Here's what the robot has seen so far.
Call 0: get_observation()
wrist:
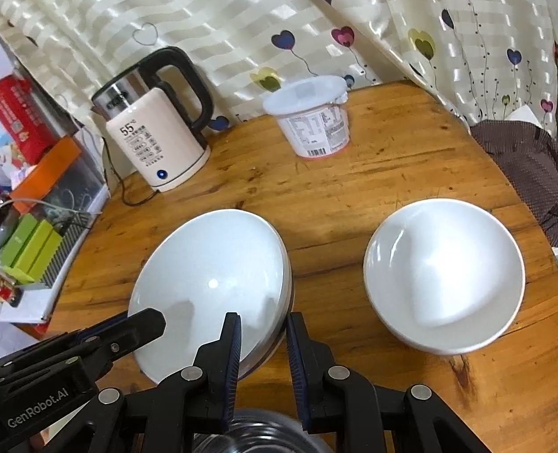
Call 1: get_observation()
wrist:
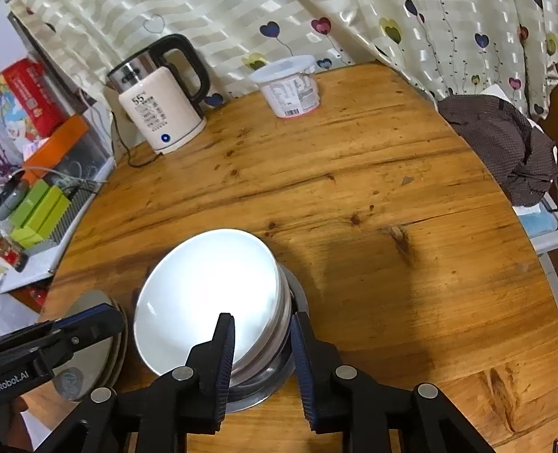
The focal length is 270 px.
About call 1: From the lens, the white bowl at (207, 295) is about 187 mm away.
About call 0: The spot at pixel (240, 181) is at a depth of 401 mm.
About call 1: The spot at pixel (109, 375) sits 208 mm from the camera.
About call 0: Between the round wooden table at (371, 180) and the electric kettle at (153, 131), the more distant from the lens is the electric kettle.
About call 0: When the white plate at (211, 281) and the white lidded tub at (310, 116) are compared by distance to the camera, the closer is the white plate.
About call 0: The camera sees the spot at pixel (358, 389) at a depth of 67 mm.
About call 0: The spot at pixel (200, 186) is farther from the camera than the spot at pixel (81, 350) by 349 mm.
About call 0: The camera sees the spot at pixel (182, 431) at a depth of 49 mm.
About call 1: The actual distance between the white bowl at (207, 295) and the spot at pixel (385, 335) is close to 135 mm.
